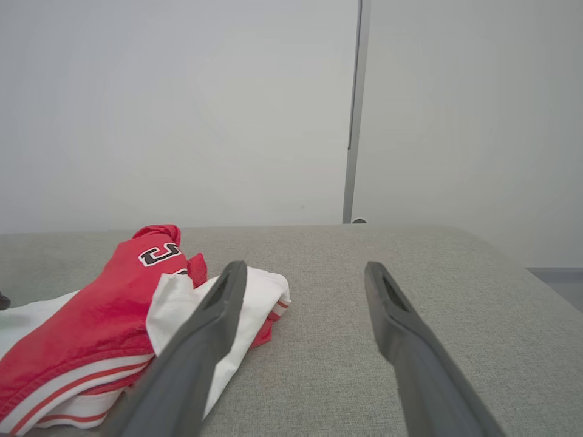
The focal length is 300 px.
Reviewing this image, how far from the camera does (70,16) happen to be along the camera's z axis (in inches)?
21.15

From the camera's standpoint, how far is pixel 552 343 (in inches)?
10.60

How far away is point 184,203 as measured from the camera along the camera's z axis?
2.328 feet

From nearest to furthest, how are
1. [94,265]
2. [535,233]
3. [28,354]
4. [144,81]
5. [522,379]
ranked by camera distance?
[28,354]
[522,379]
[94,265]
[144,81]
[535,233]

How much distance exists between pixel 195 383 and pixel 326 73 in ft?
2.06

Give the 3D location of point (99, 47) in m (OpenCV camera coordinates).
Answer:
(-0.364, -0.325, 0.561)

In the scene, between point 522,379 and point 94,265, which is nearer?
point 522,379

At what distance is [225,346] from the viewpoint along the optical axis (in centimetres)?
8.6

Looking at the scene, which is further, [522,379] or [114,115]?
[114,115]

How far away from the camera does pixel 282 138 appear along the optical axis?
0.65 meters

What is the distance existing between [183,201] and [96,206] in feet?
0.68

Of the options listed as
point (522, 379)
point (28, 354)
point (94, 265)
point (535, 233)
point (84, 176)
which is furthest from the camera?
point (535, 233)

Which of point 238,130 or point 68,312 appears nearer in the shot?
point 68,312

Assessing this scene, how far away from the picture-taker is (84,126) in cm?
62.6

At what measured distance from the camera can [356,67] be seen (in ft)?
1.95

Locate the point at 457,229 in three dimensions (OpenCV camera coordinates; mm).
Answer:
(281, 19, 497)

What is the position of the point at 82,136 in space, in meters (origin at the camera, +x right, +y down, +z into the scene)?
(-0.442, -0.174, 0.635)

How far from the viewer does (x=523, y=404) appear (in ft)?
0.70

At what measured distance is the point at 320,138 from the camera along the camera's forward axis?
2.138 ft

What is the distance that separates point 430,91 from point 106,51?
25.80 inches

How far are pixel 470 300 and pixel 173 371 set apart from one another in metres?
0.35

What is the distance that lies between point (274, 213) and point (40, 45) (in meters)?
0.56

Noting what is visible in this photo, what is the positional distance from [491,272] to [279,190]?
0.45m
